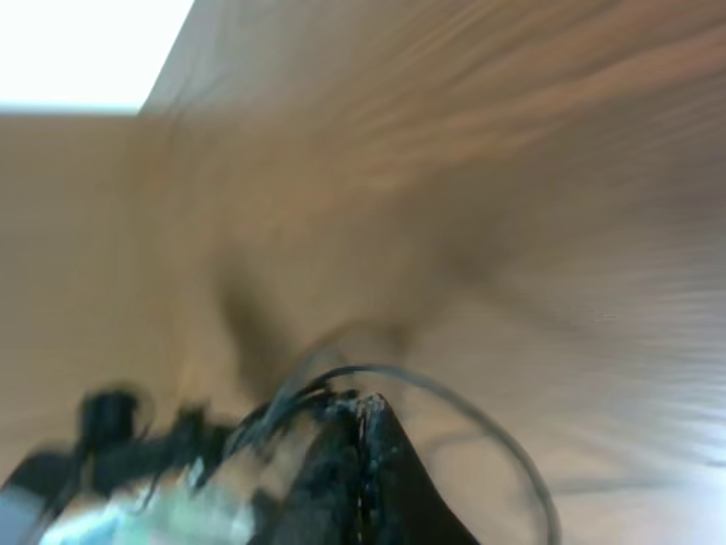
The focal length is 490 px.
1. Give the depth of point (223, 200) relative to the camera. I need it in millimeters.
699mm
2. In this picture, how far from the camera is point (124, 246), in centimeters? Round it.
101cm
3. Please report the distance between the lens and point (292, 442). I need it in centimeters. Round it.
62cm
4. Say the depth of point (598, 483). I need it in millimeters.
270mm
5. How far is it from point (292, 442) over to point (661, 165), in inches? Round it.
21in
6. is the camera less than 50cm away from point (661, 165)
yes
